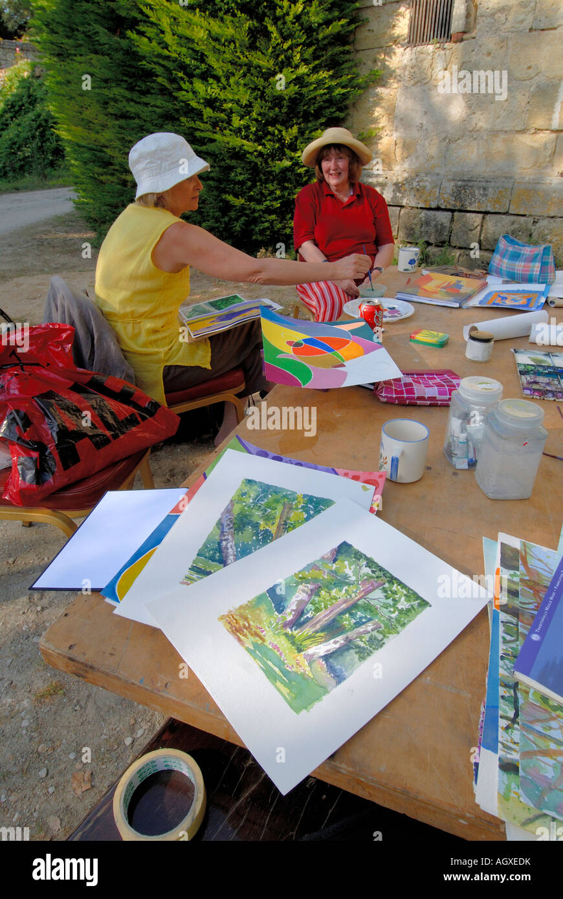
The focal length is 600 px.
What depth does the camera see the book with orange cover at in inches? Tell me briefly.

Approximately 67.7 in.

How wide must the gripper open to fit around the rolled paper seen at 508,324 in inches? Tell me briefly.

2.2 in

Set the gripper width for the plastic jar with lid seen at 511,449: how wide is it in inches? Tell me briefly.

That'd be about 3.5 in.

Check whether the roll of masking tape measures more than 2 in from side to side.

yes

Check the length of the plastic jar with lid seen at 511,449. (in inches) Tell me briefly.

Estimated 5.9 in.

